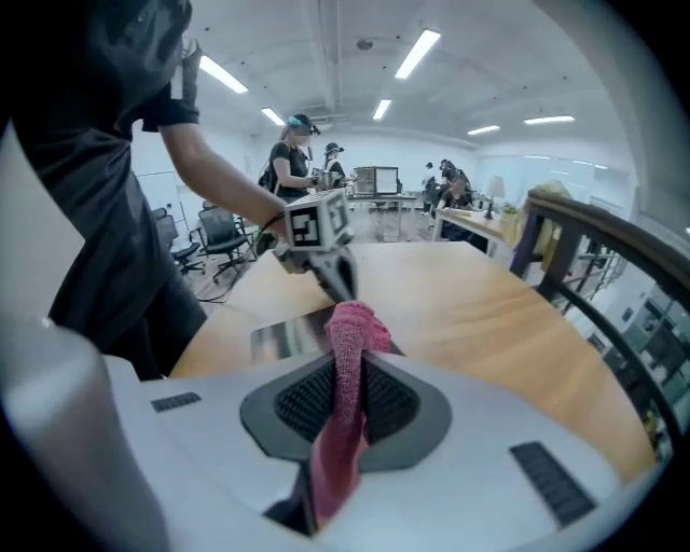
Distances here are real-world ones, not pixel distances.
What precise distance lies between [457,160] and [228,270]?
22.540 feet

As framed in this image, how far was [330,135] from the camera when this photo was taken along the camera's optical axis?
3.928m

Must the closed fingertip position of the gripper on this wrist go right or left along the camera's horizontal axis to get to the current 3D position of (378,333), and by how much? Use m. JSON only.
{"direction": "right", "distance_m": 0.028}

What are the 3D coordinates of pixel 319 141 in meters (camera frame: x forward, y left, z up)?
(3.980, 0.895, 3.803)

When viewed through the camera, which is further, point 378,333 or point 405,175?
point 405,175

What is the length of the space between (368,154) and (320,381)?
221.68 inches

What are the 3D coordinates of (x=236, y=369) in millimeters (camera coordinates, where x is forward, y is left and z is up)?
(184, 163, -141)

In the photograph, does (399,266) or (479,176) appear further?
(479,176)

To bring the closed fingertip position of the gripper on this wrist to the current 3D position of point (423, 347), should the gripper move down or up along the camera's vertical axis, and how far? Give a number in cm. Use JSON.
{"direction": "down", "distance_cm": 6.0}

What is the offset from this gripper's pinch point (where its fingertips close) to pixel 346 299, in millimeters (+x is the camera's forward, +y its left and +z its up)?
(170, -1, 5)

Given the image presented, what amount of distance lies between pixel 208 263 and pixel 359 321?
10.719ft

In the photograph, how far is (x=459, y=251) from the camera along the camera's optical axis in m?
0.511

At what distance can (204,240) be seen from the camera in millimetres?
1755

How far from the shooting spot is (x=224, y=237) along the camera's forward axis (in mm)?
1927

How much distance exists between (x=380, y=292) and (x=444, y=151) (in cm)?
626.9

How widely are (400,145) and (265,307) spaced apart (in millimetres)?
5867

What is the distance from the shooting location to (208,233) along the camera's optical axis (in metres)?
1.785

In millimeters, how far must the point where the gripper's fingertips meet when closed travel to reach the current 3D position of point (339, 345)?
11

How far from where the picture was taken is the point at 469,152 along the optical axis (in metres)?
4.025

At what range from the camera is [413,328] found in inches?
9.81

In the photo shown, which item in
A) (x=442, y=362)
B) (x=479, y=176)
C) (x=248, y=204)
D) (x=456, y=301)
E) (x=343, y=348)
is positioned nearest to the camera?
(x=343, y=348)

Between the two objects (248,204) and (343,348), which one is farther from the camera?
(248,204)

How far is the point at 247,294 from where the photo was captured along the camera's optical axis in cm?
33.8

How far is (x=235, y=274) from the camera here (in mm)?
1931

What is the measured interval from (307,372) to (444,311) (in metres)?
0.287

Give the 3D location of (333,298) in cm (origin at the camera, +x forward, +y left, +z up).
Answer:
(28.1, 2.9, -4.7)

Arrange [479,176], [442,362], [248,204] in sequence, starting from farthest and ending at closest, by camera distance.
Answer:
[479,176], [248,204], [442,362]
